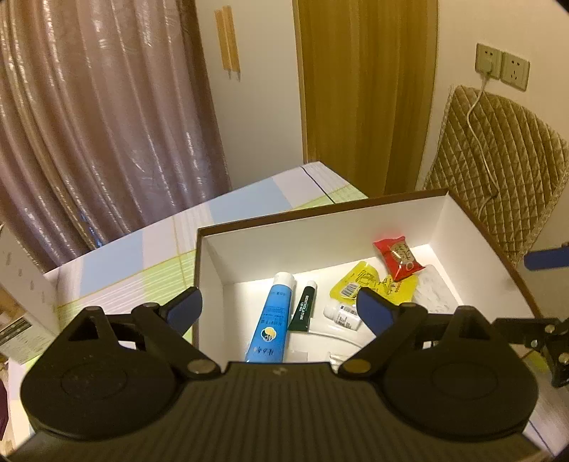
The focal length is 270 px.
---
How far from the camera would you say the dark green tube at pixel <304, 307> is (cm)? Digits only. 32.0
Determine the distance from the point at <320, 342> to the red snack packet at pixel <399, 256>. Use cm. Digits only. 15.1
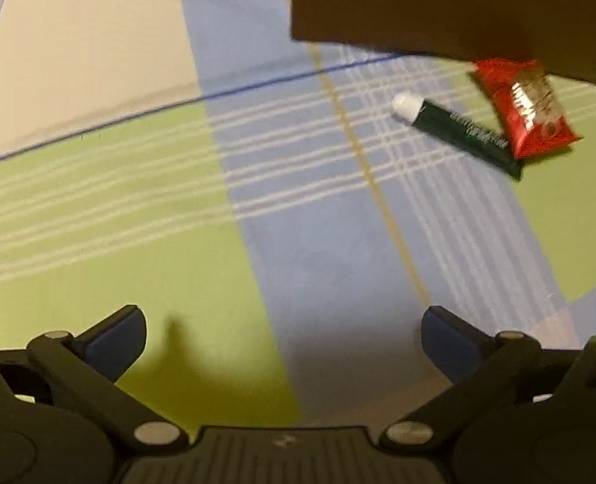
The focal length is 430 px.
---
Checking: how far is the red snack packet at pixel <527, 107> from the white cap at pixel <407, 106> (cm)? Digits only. 7.0
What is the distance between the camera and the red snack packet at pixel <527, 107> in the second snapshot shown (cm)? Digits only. 20.6
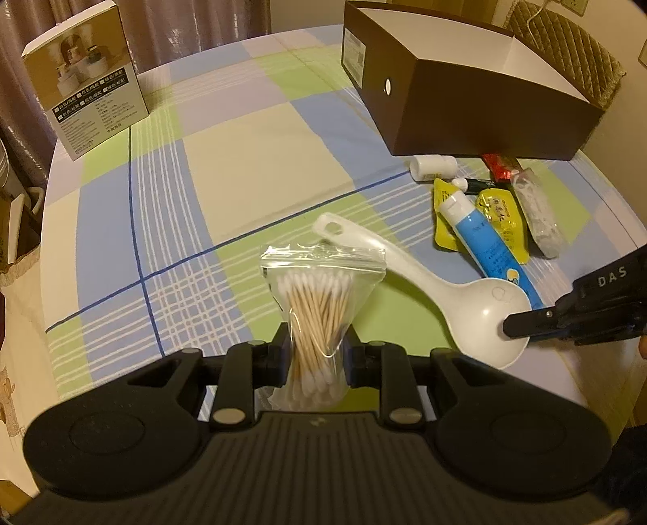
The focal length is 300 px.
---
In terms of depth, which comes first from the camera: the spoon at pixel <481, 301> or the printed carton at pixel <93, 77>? spoon
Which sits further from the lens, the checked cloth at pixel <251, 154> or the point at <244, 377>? checked cloth at pixel <251, 154>
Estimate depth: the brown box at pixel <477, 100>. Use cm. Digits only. 24.5
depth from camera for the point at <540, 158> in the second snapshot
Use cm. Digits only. 22.2
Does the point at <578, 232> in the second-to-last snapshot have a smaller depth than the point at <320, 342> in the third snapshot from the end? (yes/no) yes
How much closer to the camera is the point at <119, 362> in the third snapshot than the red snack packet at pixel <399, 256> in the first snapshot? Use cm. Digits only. 13.0
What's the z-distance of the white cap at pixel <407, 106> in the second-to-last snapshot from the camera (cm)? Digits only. 21.4
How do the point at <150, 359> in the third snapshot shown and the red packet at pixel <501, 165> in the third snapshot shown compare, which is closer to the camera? point at <150, 359> in the third snapshot shown
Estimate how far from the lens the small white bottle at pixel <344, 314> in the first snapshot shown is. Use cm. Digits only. 29.9
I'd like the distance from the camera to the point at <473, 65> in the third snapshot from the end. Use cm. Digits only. 49.1
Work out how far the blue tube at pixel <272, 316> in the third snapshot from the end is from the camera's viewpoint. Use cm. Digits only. 30.7
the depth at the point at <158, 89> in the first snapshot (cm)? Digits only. 101.3
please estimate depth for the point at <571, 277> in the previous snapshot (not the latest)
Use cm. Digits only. 19.9
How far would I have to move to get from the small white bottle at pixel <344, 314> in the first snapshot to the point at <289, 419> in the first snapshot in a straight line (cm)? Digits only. 27.5
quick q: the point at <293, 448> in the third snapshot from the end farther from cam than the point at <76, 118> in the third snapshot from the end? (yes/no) no
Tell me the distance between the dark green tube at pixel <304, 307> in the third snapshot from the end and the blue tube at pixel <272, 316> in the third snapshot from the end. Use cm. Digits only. 4.2
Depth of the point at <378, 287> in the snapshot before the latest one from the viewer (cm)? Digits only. 19.4
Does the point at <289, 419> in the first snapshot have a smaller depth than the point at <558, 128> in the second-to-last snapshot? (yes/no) yes
